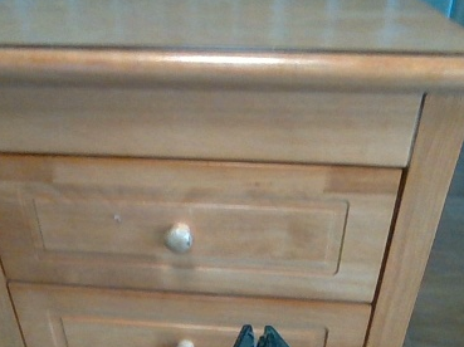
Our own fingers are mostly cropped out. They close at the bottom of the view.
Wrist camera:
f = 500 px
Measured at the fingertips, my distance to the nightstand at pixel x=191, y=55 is 30.2 centimeters.
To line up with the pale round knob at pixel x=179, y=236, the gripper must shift left.
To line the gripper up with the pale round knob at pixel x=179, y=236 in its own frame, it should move 3.2 centimeters left and 16.5 centimeters down.
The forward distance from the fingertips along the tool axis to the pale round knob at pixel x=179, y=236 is 30.9 centimeters.
